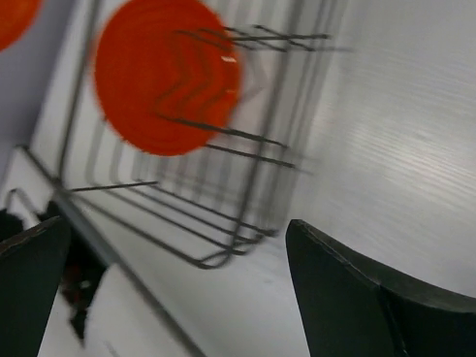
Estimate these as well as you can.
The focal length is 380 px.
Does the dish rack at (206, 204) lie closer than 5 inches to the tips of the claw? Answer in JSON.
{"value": false}
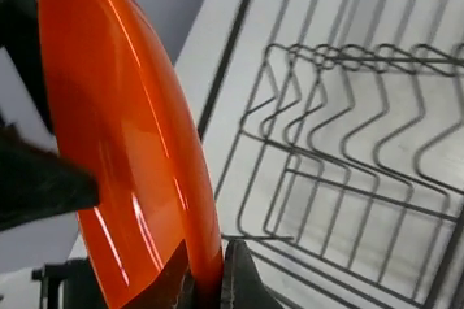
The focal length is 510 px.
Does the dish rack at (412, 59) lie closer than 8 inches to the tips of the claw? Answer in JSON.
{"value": false}
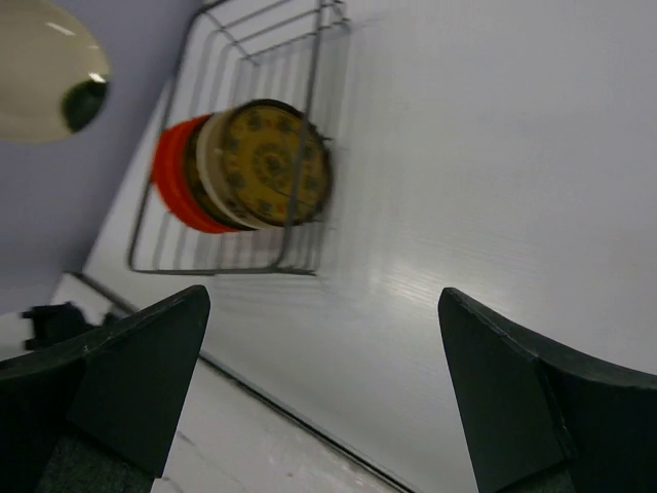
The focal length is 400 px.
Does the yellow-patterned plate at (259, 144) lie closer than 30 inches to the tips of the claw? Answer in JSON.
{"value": true}
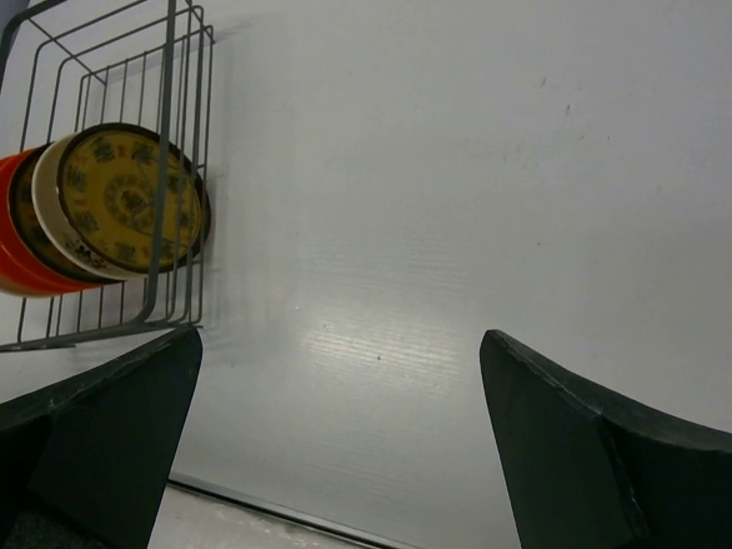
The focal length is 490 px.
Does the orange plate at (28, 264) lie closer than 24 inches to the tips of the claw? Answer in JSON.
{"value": true}
